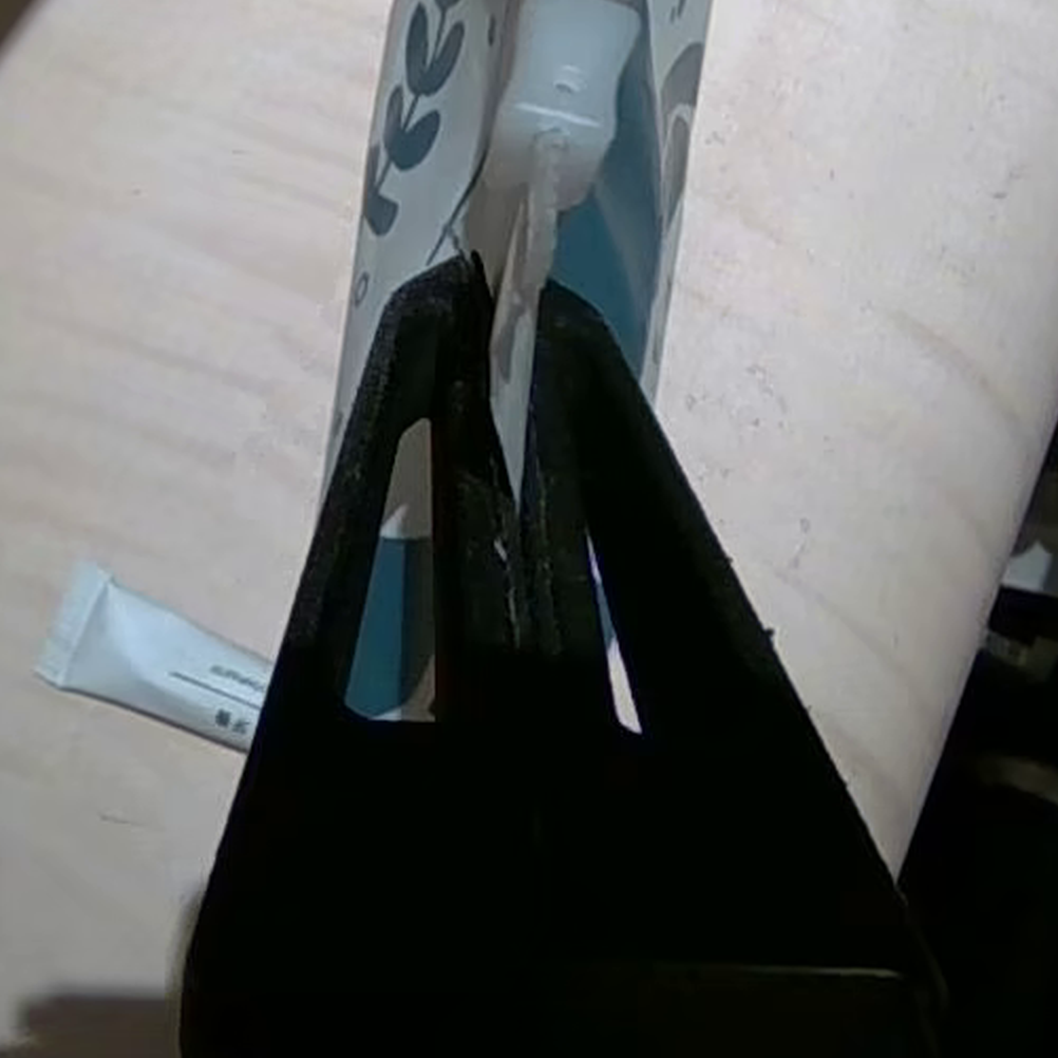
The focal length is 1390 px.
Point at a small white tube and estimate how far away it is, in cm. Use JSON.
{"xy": [155, 666], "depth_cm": 21.0}
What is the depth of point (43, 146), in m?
0.25
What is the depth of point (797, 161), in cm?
25.7
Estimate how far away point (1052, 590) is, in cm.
76.8
